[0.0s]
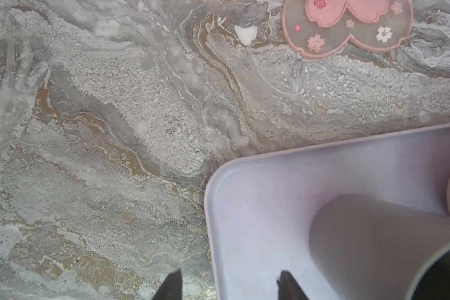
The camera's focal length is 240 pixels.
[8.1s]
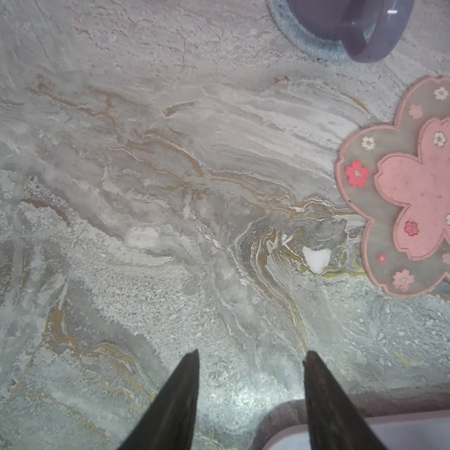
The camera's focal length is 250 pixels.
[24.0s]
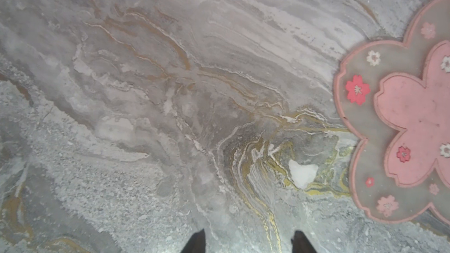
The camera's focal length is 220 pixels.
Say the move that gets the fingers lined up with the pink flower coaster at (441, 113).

5.4 inches to the right and 0.9 inches up.

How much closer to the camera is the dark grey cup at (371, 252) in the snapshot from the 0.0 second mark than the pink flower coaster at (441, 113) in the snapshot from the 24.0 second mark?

1.0 inches.

